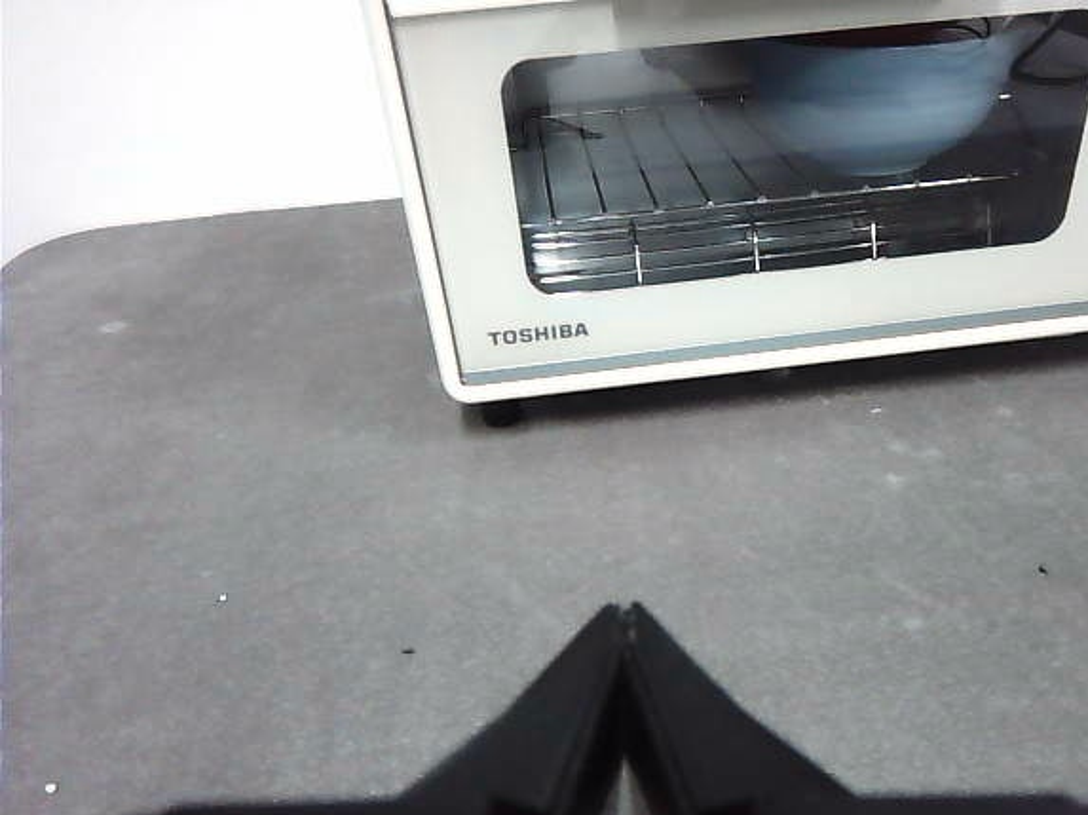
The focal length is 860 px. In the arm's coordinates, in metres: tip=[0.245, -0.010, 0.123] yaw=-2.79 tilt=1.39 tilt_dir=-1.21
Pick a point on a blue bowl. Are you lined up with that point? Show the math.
Blue bowl: at (876, 99)
Spot straight below the gripper: below the picture
Error right in the picture ≈ 0.095 m
Error up in the picture ≈ 0.252 m
Picture right, in the arm's axes = (cos(yaw), sin(yaw)) = (cos(-2.79), sin(-2.79)) = (-0.939, -0.344)
Picture up, in the arm's axes = (-sin(yaw), cos(yaw)) = (0.344, -0.939)
Move = error right × picture right + error up × picture up = 0.095 × (-0.939, -0.344) + 0.252 × (0.344, -0.939) = (-0.003, -0.269) m
New position = tip + move = (0.245, -0.010) + (-0.003, -0.269) = (0.242, -0.279) m
Distance to move = √((-0.003)² + (-0.269)²) = 0.269 m
Lined up (within 0.02 m)? 0.269 ≥ 0.02, so no
